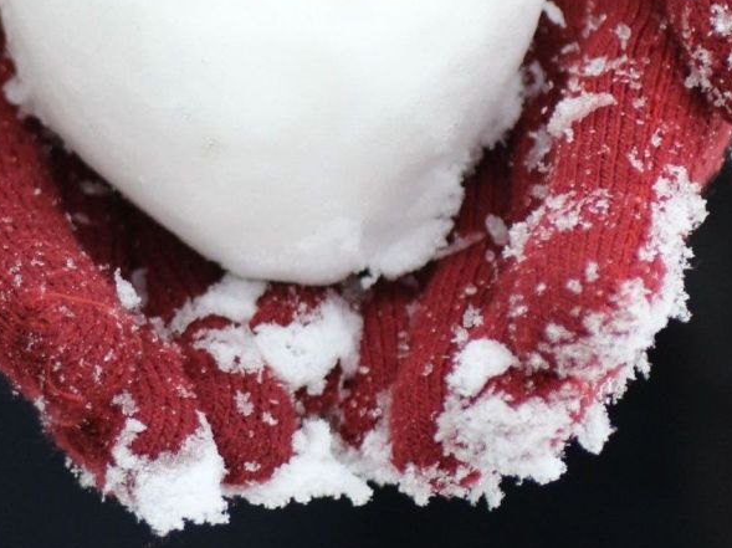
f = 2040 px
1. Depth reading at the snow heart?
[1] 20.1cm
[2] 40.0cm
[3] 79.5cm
2
